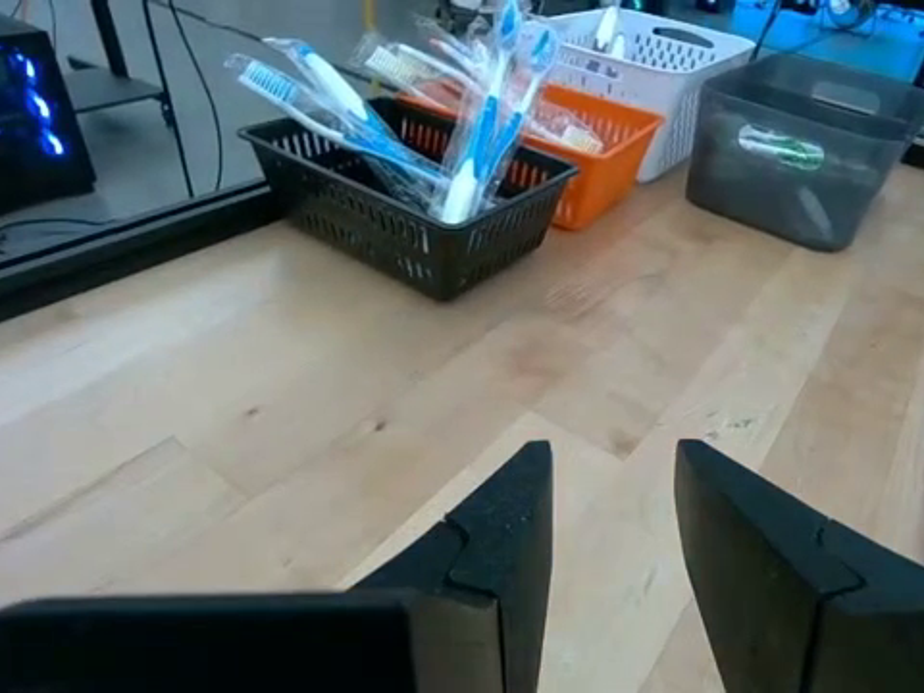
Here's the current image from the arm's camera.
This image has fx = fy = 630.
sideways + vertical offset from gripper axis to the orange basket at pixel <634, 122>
47 mm right and 59 mm up

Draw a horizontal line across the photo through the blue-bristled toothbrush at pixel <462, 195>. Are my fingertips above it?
No

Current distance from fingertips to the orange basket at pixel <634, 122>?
Around 380 mm

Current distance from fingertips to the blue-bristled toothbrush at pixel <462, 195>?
Around 249 mm

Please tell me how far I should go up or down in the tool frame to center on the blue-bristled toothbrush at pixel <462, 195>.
21 mm up

